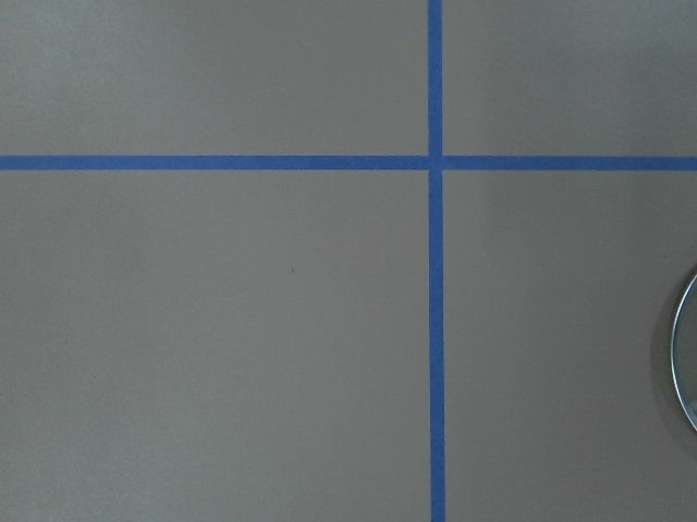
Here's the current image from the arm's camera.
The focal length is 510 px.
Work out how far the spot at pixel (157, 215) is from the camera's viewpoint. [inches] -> around 14.0 inches
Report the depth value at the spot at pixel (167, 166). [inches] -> around 14.0 inches
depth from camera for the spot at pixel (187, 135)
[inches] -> around 14.0 inches
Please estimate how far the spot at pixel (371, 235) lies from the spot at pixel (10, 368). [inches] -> around 10.6 inches
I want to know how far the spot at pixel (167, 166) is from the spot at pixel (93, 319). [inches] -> around 4.7 inches
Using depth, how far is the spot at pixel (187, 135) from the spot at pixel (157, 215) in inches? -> around 2.4 inches
